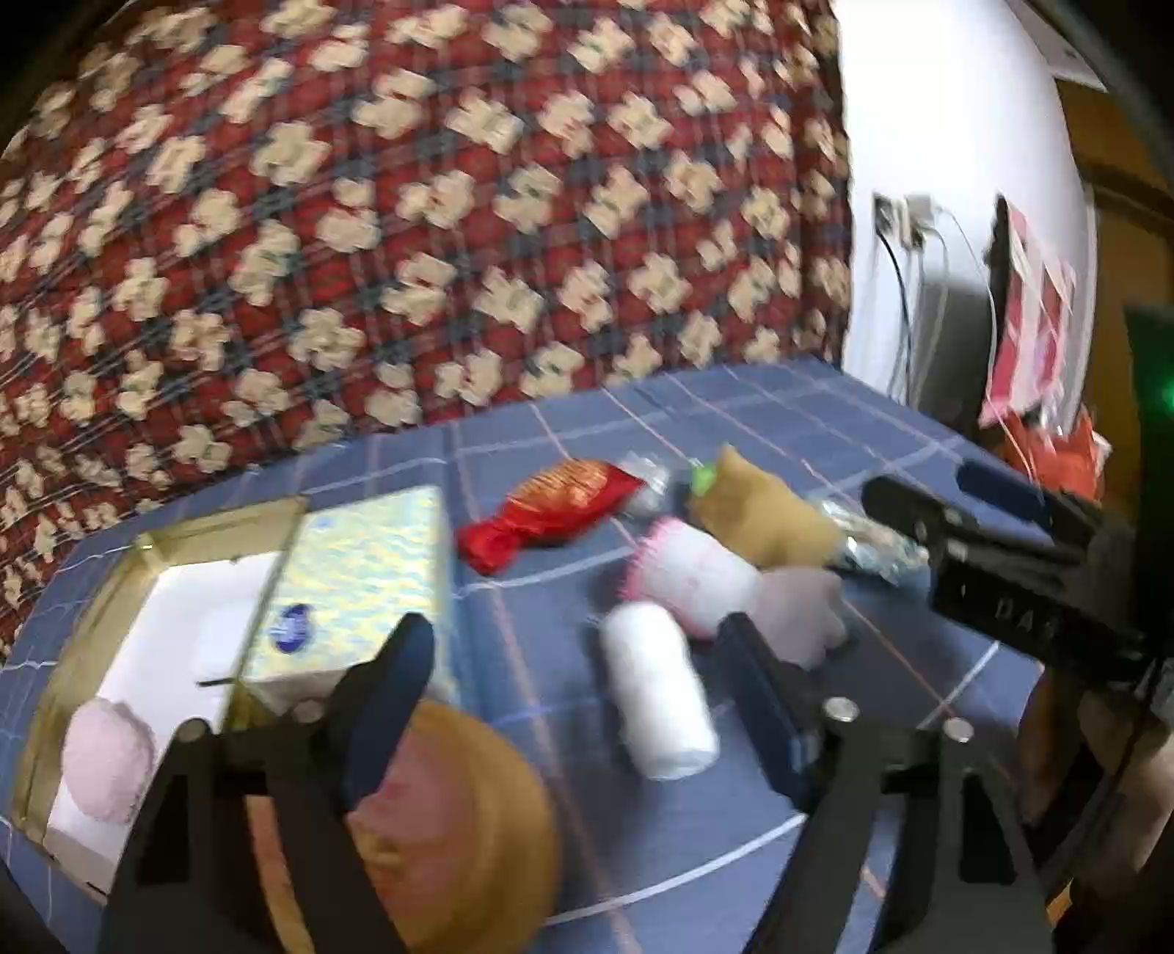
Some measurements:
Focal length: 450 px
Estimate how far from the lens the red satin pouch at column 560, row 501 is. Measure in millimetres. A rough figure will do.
274
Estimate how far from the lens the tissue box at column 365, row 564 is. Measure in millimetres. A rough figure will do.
199
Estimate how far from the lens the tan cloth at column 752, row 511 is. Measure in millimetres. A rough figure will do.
192
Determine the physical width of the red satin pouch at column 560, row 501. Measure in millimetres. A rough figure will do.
47
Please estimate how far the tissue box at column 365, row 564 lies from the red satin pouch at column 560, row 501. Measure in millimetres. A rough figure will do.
123
